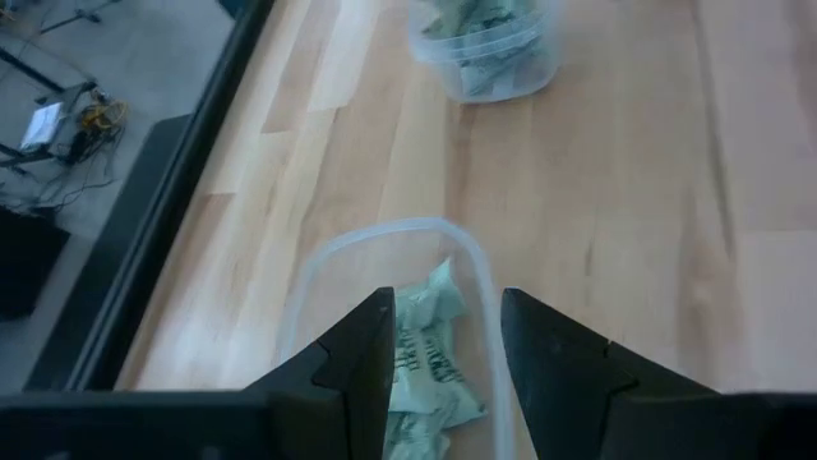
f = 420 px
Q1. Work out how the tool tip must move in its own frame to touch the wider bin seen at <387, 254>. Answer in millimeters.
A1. left 25 millimetres; down 37 millimetres; forward 123 millimetres

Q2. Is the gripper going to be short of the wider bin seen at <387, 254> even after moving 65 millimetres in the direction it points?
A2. yes

